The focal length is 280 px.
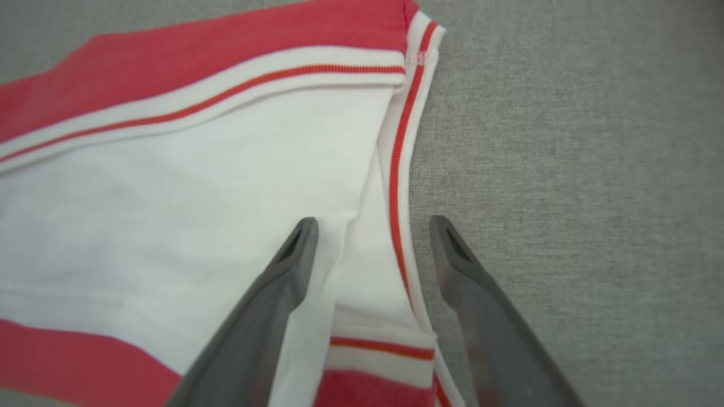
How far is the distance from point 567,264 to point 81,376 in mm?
206

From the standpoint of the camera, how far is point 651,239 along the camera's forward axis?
0.099 metres

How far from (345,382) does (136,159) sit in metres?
0.127

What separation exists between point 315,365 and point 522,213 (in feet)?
0.309

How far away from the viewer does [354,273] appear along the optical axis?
0.103m

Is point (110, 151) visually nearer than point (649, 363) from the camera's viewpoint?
No

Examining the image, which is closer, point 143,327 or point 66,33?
point 143,327

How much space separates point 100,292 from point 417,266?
0.443 ft

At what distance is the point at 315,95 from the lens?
0.368 ft

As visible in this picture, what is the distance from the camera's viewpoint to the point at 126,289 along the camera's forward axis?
4.52 inches

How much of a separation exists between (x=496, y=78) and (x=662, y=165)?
72 mm

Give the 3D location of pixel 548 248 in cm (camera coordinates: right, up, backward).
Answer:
(7.0, -1.7, -10.2)

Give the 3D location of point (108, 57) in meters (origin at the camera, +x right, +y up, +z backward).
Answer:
(-0.125, 0.071, -0.132)

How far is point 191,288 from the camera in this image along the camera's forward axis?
11.2cm

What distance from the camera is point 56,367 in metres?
0.116

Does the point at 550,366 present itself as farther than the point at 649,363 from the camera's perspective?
No

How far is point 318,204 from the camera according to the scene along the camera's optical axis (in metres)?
0.110

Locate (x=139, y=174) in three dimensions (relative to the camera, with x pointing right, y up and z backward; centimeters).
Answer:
(-9.7, 1.2, -11.9)

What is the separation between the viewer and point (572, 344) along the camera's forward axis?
97 millimetres

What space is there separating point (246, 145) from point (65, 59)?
0.122 m

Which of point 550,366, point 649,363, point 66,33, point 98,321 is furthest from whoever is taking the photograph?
point 66,33

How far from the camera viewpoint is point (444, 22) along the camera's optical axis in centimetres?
12.4

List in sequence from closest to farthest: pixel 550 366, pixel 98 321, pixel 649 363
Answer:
pixel 550 366, pixel 649 363, pixel 98 321
